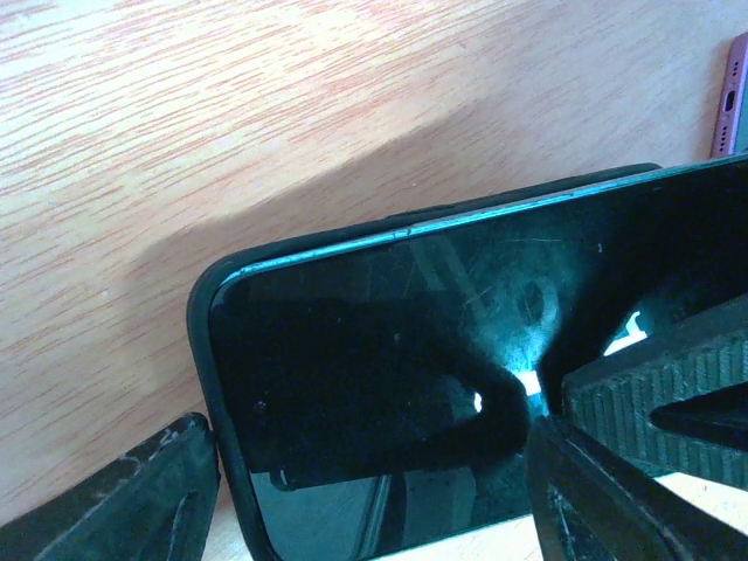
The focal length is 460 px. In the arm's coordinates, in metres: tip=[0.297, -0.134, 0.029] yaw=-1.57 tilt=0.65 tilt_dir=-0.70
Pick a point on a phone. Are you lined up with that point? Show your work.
Phone: pixel (731, 131)
Spot straight below the gripper: (363, 432)
Offset right in the picture: about 0.160 m
Offset up in the picture: about 0.094 m
Picture right, in the arm's axes = (cos(yaw), sin(yaw)) = (cos(-1.57), sin(-1.57)) = (0.001, -1.000)
Picture up, in the arm's axes = (-sin(yaw), cos(yaw)) = (1.000, 0.001)
Move = offset right * picture right + offset up * picture up = 0.160 * (0.001, -1.000) + 0.094 * (1.000, 0.001) = (0.094, -0.160) m
Goal = tip + move = (0.297, -0.134) + (0.094, -0.160) = (0.391, -0.294) m
Distance to move = sqrt(0.094^2 + (-0.160)^2) = 0.186 m
Lined up (within 0.02 m)? 0.186 >= 0.02, so no
